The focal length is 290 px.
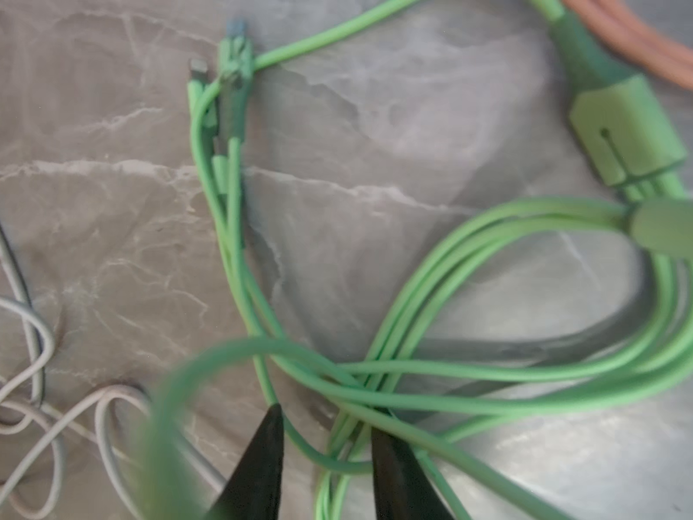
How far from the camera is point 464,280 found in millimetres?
92

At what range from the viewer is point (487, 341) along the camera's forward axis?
9.2cm

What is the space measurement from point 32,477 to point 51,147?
170mm

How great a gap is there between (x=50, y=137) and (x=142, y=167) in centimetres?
6.0

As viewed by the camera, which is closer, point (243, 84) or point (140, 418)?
point (243, 84)

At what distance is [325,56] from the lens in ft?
0.31

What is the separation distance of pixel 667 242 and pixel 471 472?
0.08 m

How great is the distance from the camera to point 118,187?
121 millimetres

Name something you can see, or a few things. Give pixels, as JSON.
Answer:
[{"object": "green cable", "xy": [506, 374]}]

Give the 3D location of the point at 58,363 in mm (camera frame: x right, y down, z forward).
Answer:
(-148, 49, 140)

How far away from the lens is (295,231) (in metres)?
0.10

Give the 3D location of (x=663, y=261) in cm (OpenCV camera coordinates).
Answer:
(7.8, 0.0, 7.8)

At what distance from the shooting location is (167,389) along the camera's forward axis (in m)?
0.12

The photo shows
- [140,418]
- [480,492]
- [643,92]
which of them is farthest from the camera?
[140,418]

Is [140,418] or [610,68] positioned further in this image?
[140,418]

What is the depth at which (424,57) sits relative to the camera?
0.09 metres

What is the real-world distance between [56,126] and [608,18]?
0.686 feet

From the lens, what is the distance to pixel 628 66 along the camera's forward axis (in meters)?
0.08
